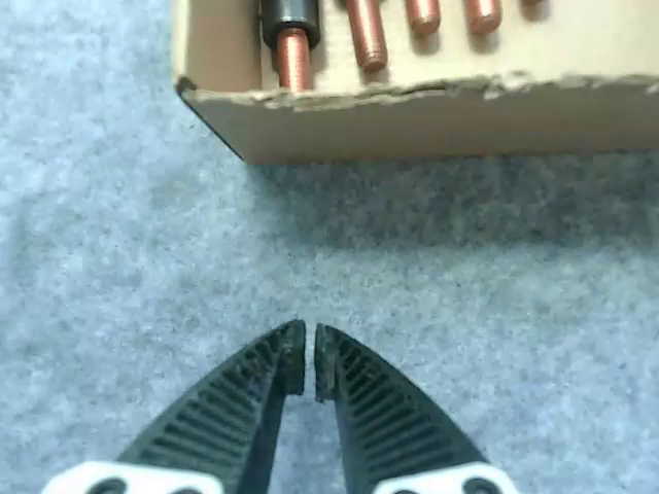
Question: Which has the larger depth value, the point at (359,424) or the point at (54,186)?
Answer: the point at (54,186)

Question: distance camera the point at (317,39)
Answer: 14.4 cm

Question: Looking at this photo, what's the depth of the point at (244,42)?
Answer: 13.4 cm

